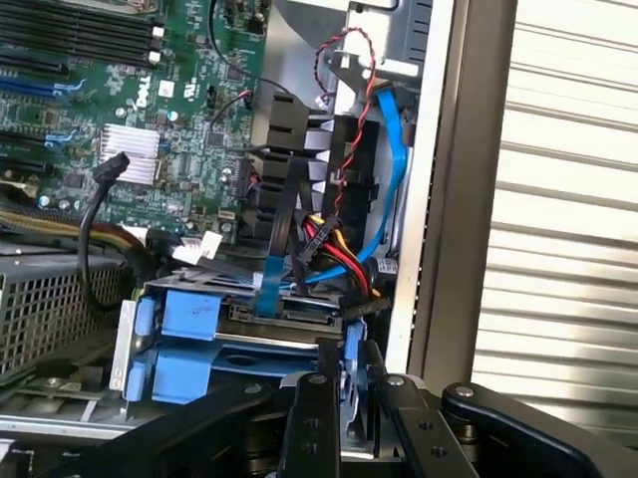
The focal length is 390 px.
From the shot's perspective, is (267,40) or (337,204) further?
(267,40)

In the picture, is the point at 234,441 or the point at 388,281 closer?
the point at 234,441

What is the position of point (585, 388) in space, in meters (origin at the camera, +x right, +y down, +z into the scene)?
(0.269, 0.147, 0.390)

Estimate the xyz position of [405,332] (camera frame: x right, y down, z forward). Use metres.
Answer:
(0.042, 0.043, 0.191)

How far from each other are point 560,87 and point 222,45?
12.84 inches

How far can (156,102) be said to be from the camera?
330 millimetres

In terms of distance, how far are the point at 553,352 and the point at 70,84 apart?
0.506 meters

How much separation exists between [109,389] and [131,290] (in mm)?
122

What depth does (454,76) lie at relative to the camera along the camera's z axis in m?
0.195

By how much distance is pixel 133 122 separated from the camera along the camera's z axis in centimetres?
32.8

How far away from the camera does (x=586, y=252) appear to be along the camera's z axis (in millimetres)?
389

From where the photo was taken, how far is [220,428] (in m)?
0.090

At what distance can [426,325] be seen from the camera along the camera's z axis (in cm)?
19.2

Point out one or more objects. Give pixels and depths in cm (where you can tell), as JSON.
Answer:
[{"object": "cables", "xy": [334, 244]}, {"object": "disk", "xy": [240, 323], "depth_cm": 20.3}]

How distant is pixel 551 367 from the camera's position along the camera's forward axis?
0.387 metres

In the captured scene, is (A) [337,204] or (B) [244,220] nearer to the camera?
(A) [337,204]

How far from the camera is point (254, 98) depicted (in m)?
0.336

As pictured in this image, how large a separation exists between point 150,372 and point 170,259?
0.100 metres
